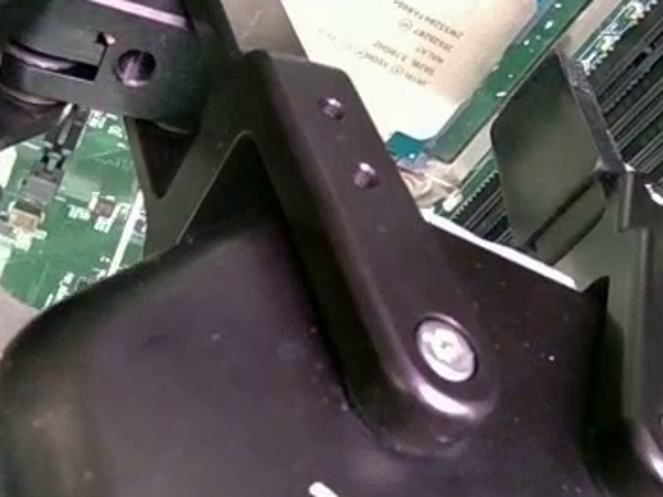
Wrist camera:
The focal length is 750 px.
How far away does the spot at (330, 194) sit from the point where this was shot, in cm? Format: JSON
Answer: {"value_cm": 7.0}
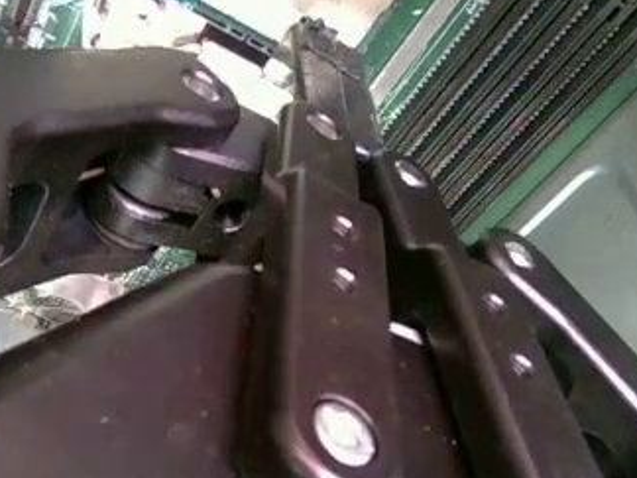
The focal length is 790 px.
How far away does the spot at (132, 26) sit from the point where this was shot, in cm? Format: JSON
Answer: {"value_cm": 17.7}
